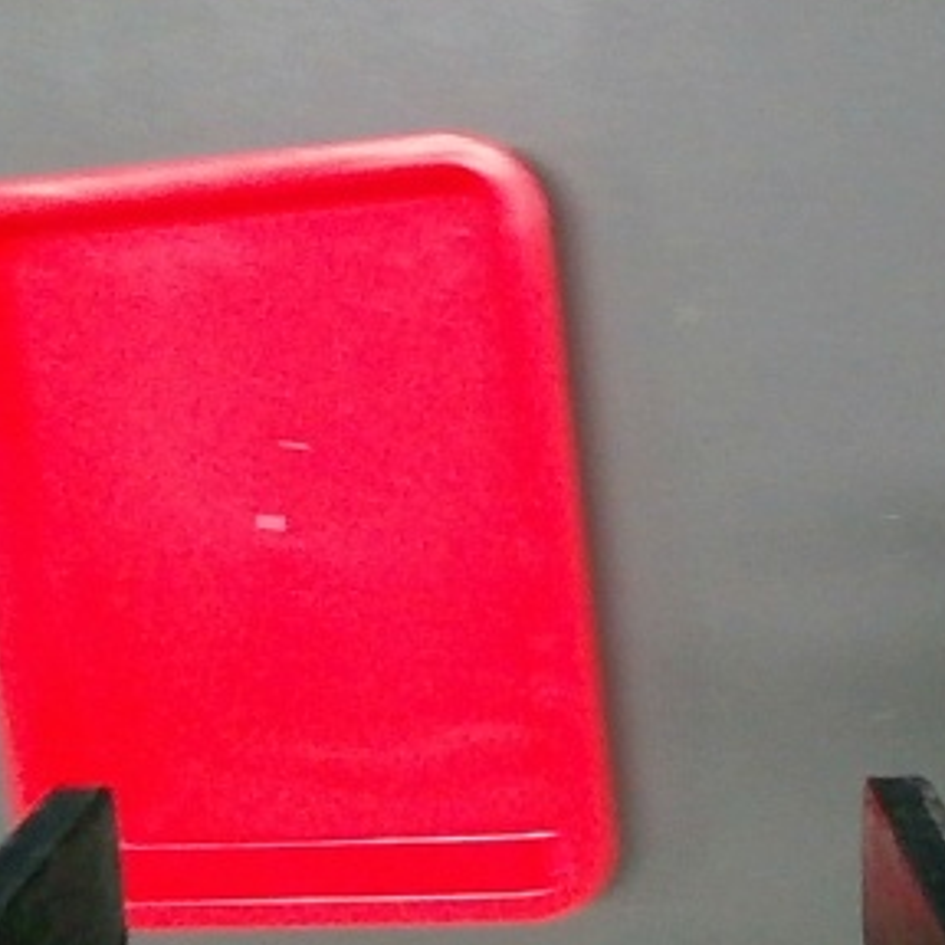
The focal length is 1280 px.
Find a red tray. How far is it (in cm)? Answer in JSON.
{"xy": [257, 388], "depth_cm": 54.8}
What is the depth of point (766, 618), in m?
0.538
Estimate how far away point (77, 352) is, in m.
0.556
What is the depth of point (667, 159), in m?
0.514
